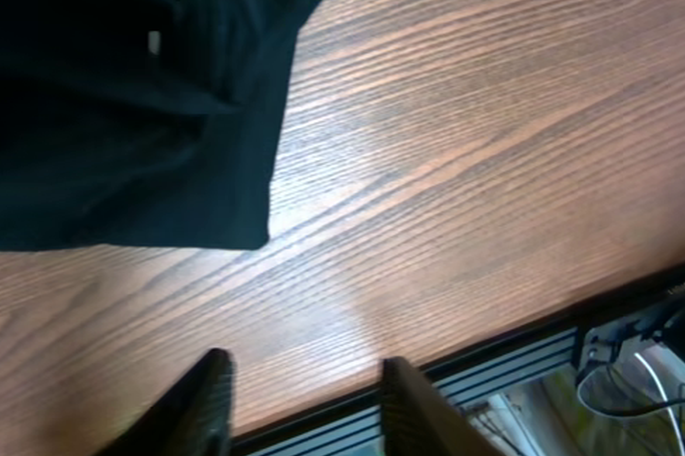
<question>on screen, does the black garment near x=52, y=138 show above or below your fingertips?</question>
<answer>above</answer>
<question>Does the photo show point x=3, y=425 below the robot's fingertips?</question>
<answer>yes</answer>
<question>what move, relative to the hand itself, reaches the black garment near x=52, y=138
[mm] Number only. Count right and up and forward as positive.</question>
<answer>[-114, 12, 125]</answer>
